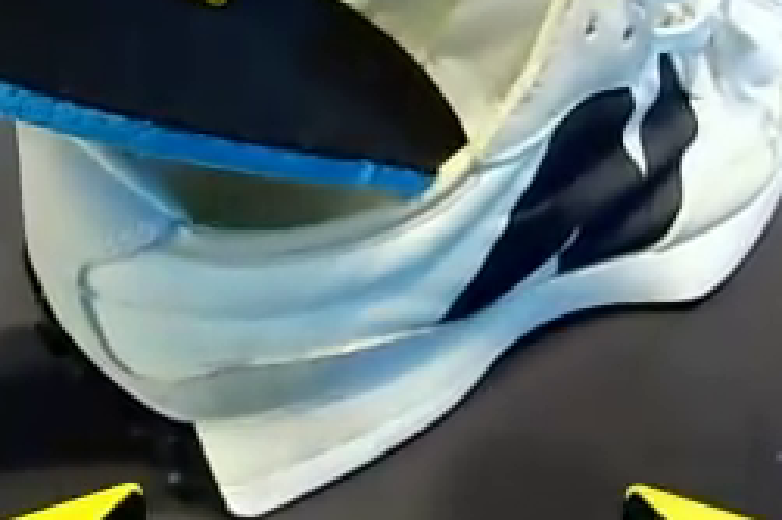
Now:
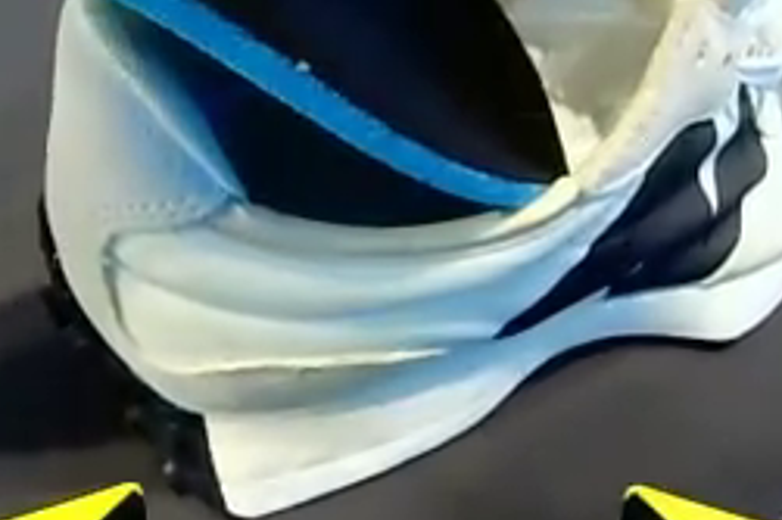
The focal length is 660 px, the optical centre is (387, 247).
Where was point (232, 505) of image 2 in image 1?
[233, 507]
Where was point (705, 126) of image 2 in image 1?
[618, 94]
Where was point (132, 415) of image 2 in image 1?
[135, 434]
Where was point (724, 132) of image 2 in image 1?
[644, 99]
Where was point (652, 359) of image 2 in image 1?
[623, 327]
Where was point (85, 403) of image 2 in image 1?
[91, 429]
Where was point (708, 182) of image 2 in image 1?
[634, 147]
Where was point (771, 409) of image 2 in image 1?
[750, 360]
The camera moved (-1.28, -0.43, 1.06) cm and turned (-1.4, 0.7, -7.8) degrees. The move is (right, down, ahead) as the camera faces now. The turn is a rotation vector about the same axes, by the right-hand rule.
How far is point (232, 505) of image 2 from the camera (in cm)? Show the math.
Match in image 1: (233, 507)
Lens distortion: too large to triangulate
Estimated depth ≈ 15.0 cm
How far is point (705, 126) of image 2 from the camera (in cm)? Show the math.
Match in image 1: (618, 94)
Lens distortion: too large to triangulate
Estimated depth ≈ 14.0 cm
